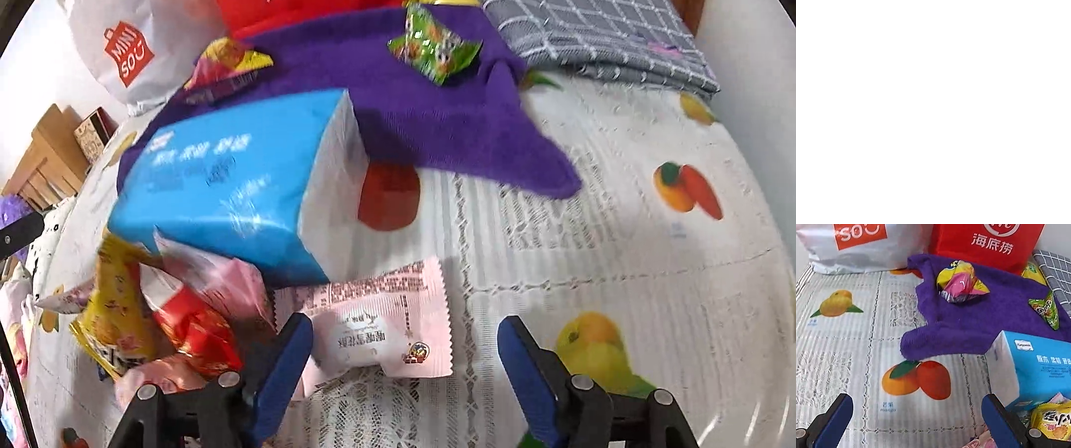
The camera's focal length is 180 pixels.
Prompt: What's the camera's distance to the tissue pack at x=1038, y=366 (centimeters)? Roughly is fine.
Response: 18

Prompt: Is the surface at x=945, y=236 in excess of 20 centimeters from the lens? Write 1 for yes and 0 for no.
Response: 1

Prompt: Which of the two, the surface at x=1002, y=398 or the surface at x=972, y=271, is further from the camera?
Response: surface at x=972, y=271

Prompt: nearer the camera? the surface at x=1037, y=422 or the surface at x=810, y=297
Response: surface at x=1037, y=422

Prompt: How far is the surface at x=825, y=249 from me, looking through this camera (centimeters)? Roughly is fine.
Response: 25

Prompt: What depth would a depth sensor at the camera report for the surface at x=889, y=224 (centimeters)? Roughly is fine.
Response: 25

